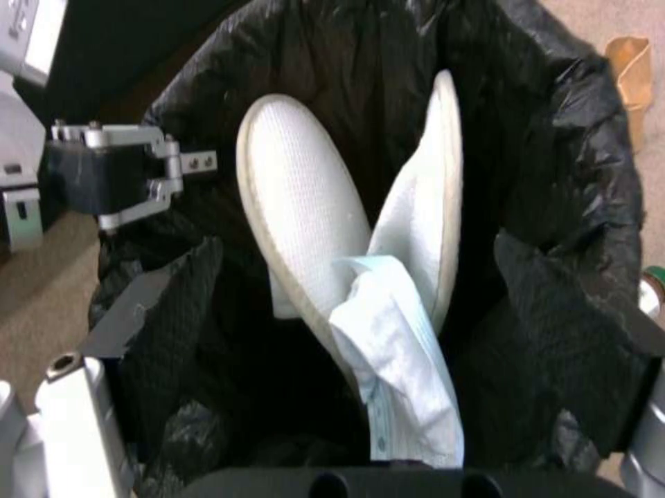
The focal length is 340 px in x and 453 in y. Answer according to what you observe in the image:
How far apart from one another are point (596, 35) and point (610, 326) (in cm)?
92.0

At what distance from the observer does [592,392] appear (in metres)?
0.082

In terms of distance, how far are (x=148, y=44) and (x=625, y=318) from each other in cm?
73.0

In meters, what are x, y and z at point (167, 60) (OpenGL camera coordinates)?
(-0.328, 0.270, -0.648)

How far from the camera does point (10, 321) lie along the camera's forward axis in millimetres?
675

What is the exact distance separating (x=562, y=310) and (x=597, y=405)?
0.061 ft

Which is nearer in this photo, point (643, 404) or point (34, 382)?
point (643, 404)

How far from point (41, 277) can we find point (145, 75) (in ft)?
1.346

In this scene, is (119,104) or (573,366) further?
(119,104)

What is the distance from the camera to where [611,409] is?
0.076 metres

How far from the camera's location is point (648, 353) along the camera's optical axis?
7.0 cm

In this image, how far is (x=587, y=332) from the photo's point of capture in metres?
0.082

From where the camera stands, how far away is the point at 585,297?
83 millimetres

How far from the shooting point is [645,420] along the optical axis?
0.071m

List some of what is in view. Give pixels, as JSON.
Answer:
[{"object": "pale blue-white tissue", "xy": [398, 353]}]

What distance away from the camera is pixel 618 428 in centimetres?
7.4

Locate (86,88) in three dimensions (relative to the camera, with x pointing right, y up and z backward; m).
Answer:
(-0.432, 0.204, -0.575)
